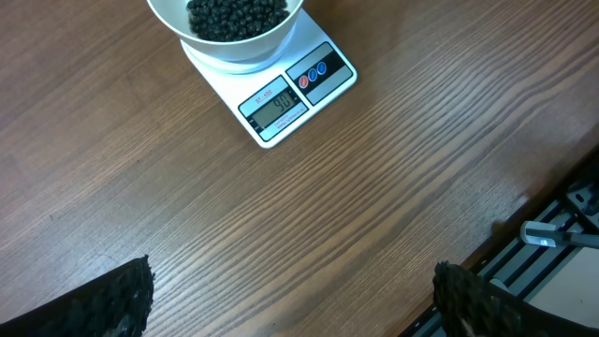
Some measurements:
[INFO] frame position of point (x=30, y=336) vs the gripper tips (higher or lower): Lower
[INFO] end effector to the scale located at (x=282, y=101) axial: 292 mm
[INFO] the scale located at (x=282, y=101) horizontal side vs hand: Left
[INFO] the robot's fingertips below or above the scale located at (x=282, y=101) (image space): Below
